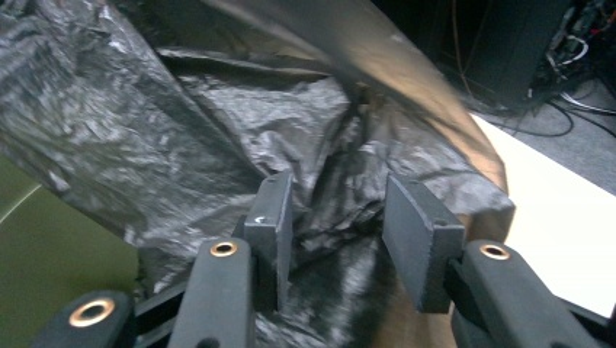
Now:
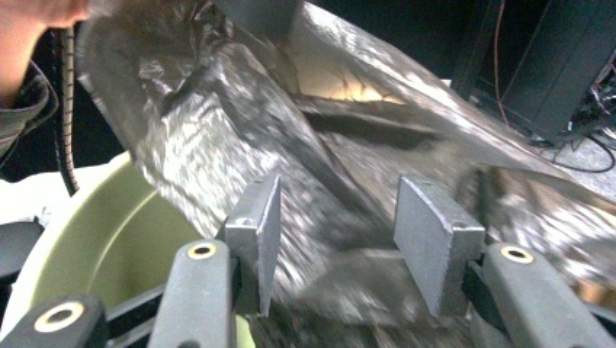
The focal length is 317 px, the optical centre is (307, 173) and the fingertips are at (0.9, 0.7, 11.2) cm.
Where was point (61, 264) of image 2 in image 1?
out of view
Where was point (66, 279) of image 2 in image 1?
out of view
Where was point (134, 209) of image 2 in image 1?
[19, 200]
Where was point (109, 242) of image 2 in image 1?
out of view
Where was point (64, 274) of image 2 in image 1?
out of view
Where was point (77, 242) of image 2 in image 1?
out of view
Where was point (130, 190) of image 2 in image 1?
[8, 181]
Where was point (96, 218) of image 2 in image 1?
out of view
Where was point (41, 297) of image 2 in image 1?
out of view
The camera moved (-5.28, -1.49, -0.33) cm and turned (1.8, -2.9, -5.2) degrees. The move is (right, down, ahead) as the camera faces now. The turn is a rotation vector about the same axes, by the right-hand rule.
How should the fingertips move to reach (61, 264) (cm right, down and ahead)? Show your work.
In image 1: out of view, so can't triangulate
Depth ≈ 14.7 cm
Right of the camera = (x - centre x) × depth / focal length = (61 - 307) × 14.7 / 317 = -11.4 cm
Down from the camera = (y - centre y) × depth / focal length = (264 - 173) × 14.7 / 317 = 4.2 cm
From the fingertips = (right, down, depth) - fingertips = (-11.4, 4.2, 14.7) - (0.9, 0.7, 11.2) = (-12.3, 3.5, 3.5) cm
Would closing now pinch that exact spot? no
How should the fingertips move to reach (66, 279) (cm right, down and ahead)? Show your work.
In image 1: out of view, so can't triangulate
Depth ≈ 14.9 cm
Right of the camera ≈ -11.5 cm
Down from the camera ≈ 5.0 cm
From the fingertips = (right, down, depth) - fingertips = (-11.5, 5.0, 14.9) - (0.9, 0.7, 11.2) = (-12.4, 4.3, 3.7) cm
Would closing now pinch that exact spot? no
